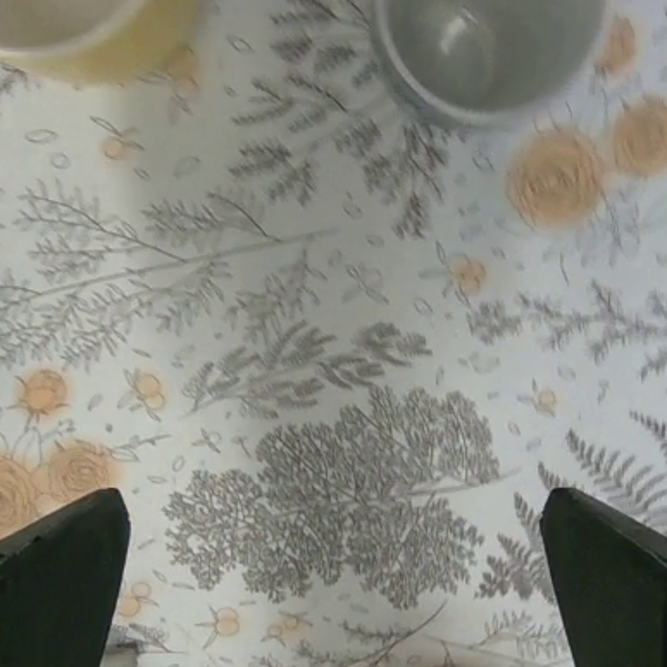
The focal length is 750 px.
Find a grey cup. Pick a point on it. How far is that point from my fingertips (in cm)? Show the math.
Where the fingertips would meet: pixel (334, 505), depth ≈ 14.9 cm
Grey cup: pixel (485, 50), depth ≈ 29.3 cm
Forward = object depth - fingertip depth = 29.3 - 14.9 = 14.4 cm
Right of the fingertips ≈ 5.9 cm
Down from the fingertips ≈ -16.2 cm
Distance = √(forward² + right² + down²) = √(14.4² + 5.9² + (-16.2)²) = 22.5 cm
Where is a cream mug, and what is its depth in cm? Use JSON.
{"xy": [140, 26], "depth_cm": 21.1}
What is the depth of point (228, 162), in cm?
30.0
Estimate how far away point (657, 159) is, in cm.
30.7
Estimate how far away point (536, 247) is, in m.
0.31
